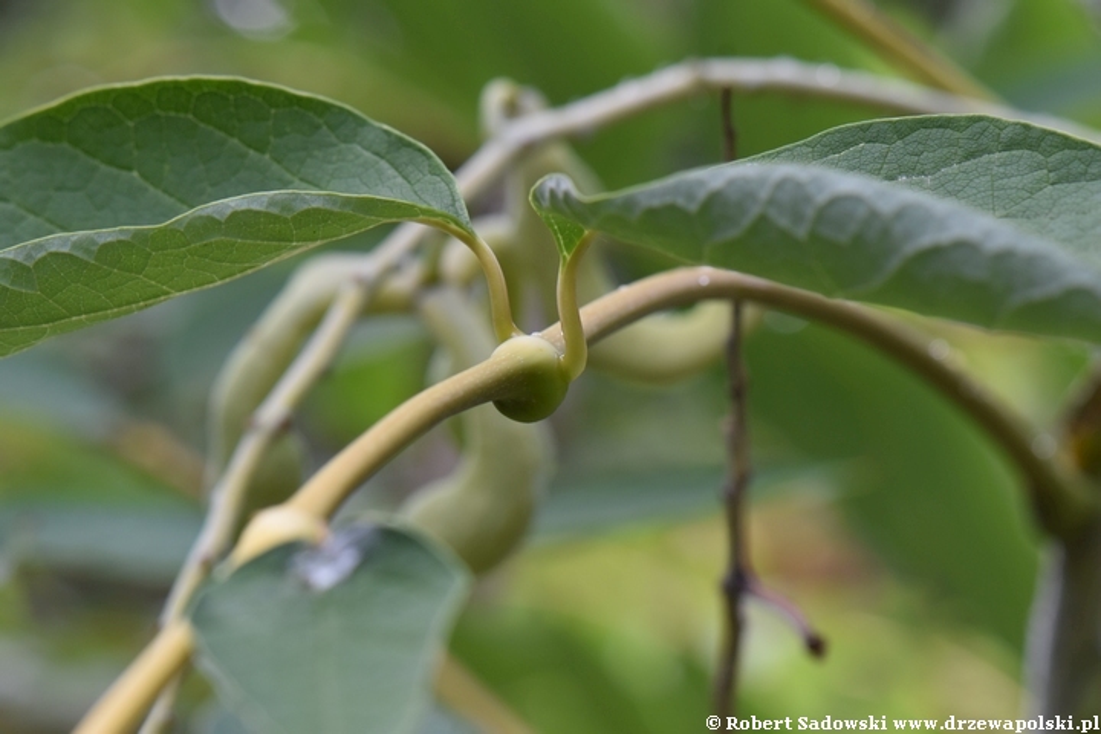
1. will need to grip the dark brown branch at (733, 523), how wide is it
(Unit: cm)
0.2 cm
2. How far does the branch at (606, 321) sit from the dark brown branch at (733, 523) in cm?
9.3 cm
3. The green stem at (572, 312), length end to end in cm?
1.3 cm
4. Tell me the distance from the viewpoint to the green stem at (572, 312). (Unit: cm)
15.7 cm
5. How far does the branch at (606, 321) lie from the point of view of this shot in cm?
16.8 cm
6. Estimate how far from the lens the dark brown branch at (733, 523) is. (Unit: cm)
25.5 cm
